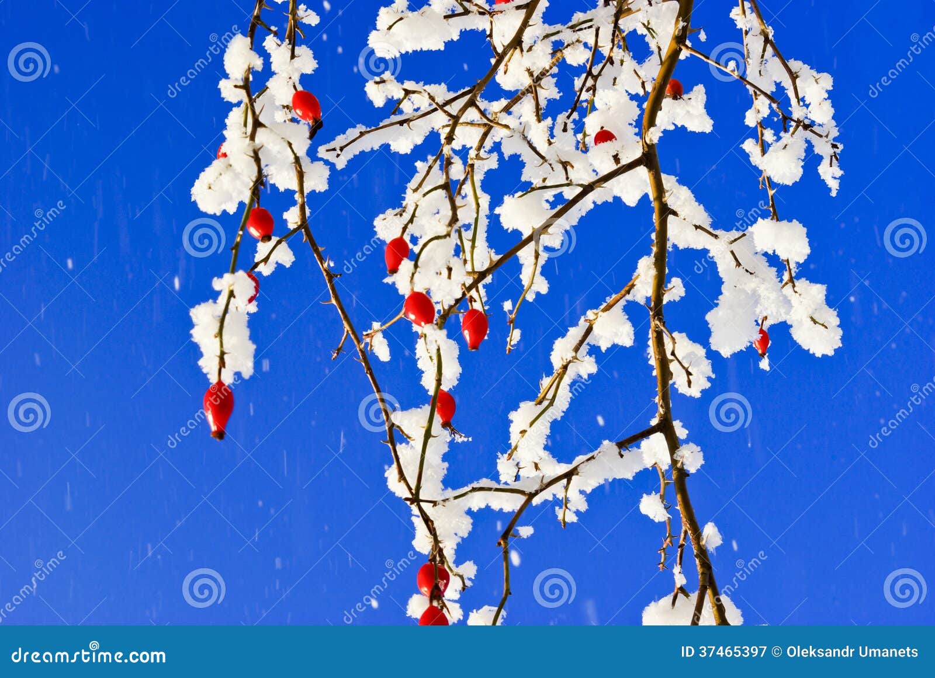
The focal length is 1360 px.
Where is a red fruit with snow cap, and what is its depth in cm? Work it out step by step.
Pixel: (218, 407)
Edge pixels: (217, 438), (220, 381)
Apparent size = √((220 − 217)² + (438 − 381)²) = 57 px
True size ≈ 2.0 cm
Distance = focal length × true size ÷ apparent size = 1360 × 2.0 ÷ 57 = 47.7 cm
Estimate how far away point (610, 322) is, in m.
0.631
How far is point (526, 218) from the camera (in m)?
0.594
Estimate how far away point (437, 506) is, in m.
0.552
